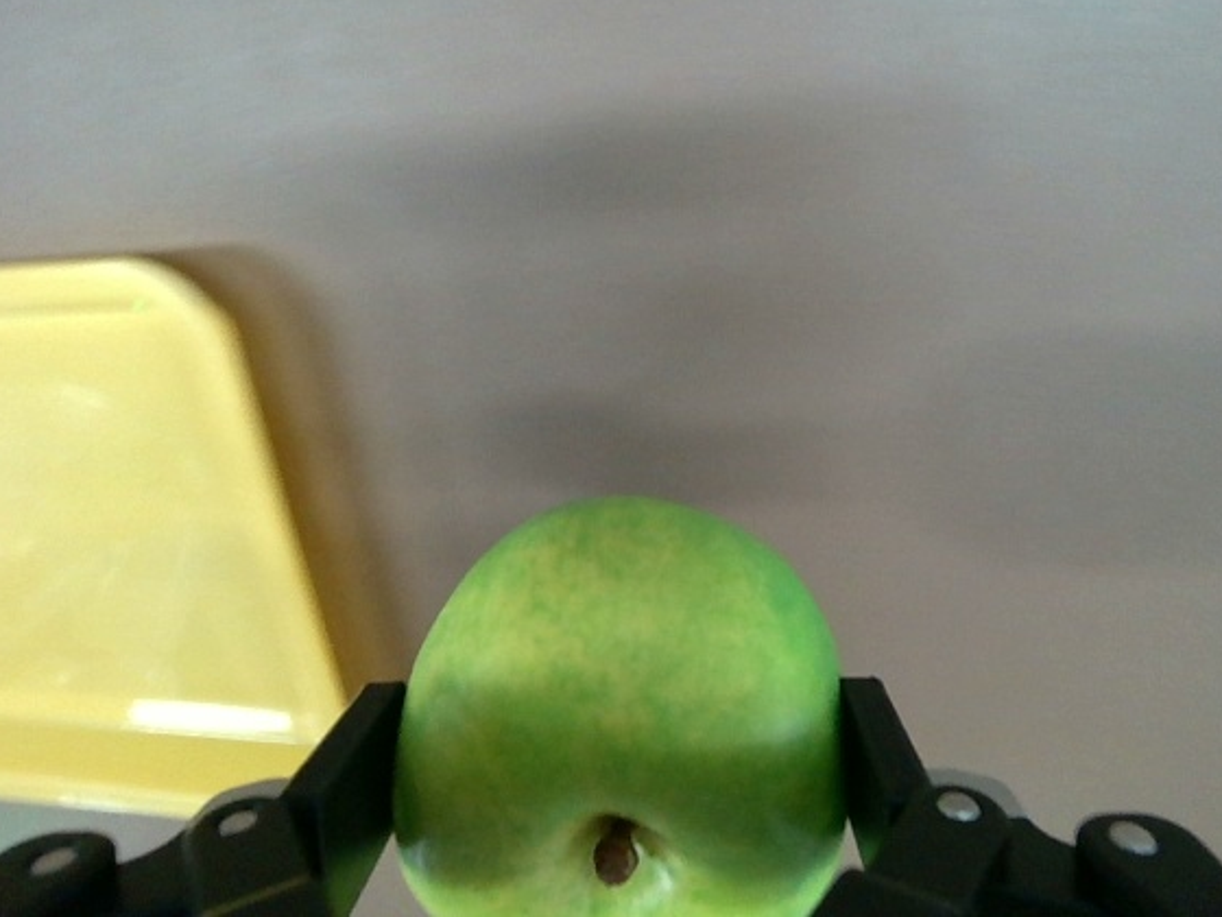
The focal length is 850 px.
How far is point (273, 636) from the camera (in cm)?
38.4
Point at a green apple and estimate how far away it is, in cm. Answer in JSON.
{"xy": [618, 741], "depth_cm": 12.7}
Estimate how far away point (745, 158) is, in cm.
26.5
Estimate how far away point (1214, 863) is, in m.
0.10
